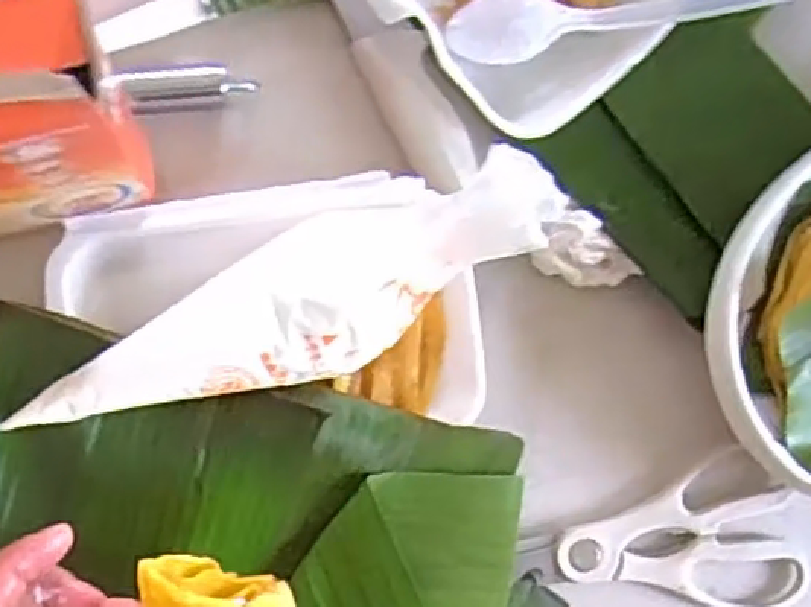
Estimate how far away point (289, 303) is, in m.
0.365
